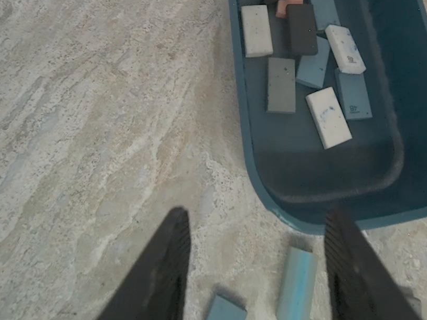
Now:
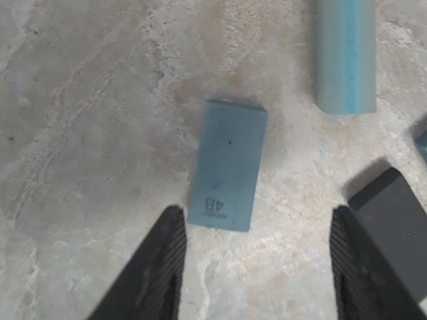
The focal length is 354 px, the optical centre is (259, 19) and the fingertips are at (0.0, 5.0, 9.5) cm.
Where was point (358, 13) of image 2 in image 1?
[308, 264]
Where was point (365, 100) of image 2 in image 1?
out of view
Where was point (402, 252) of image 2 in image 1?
out of view
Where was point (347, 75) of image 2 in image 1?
[295, 301]
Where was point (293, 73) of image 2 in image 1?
[266, 289]
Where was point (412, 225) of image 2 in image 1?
out of view
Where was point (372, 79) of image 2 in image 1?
[309, 308]
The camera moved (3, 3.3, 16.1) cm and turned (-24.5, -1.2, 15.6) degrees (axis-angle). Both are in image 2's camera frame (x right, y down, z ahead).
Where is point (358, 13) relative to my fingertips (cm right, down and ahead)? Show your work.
Same point in image 1: (308, 264)
Lens distortion: small, but non-square pixels can throw off triangulation
Depth by eye ≈ 13.6 cm
Right of the camera = (x - centre x) * depth / focal length = (358 - 259) * 13.6 / 354 = 3.8 cm
Down from the camera = (y - centre y) * depth / focal length = (13 - 19) * 13.6 / 354 = -0.2 cm
Offset = (right, down, depth) - fingertips = (3.8, -0.2, 13.6) - (0.0, 5.0, 9.5) = (3.8, -5.2, 4.1) cm
If I closed now, would that point be between the fingertips? no
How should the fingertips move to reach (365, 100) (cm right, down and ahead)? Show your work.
Same point in image 1: out of view, so can't triangulate
Depth by eye ≈ 13.6 cm
Right of the camera ≈ 4.1 cm
Down from the camera ≈ 2.9 cm
Offset = (right, down, depth) - fingertips = (4.1, 2.9, 13.6) - (0.0, 5.0, 9.5) = (4.1, -2.1, 4.1) cm
If I closed now, would that point be between the fingertips? no
